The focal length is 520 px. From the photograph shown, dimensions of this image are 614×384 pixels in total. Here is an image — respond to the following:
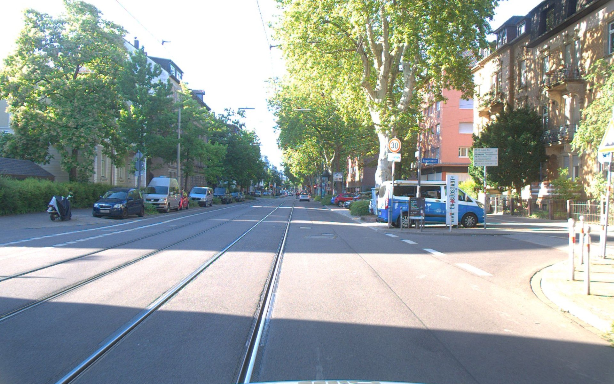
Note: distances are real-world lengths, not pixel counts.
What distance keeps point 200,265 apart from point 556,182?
1009 inches

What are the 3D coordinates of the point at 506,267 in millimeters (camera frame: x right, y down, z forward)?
(4030, 1548, 10699)

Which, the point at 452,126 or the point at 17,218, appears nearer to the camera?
the point at 17,218

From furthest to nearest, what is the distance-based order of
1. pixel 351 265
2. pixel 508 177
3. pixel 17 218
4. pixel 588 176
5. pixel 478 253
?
pixel 508 177, pixel 588 176, pixel 17 218, pixel 478 253, pixel 351 265

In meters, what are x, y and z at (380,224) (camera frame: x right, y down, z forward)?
(3.41, 1.72, 25.90)

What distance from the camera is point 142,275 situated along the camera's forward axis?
9.19 m

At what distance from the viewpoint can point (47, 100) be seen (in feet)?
132

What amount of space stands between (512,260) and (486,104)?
34788 mm

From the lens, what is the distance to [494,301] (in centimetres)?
725

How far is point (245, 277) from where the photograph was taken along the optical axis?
918cm

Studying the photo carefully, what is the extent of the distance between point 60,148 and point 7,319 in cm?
2980

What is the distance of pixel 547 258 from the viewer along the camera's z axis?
485 inches

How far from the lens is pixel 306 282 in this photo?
28.9ft

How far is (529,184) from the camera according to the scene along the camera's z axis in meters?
38.9

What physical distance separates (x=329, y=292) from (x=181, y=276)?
9.78 ft

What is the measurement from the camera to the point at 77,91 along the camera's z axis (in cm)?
3639

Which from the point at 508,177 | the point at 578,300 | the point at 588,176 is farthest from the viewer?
the point at 508,177

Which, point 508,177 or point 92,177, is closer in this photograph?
point 508,177

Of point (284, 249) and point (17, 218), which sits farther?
point (17, 218)

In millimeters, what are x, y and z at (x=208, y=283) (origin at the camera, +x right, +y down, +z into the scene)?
(-1738, 1497, 8628)

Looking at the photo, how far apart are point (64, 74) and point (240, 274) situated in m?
34.0

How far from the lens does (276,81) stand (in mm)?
67239

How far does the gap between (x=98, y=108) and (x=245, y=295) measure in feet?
103
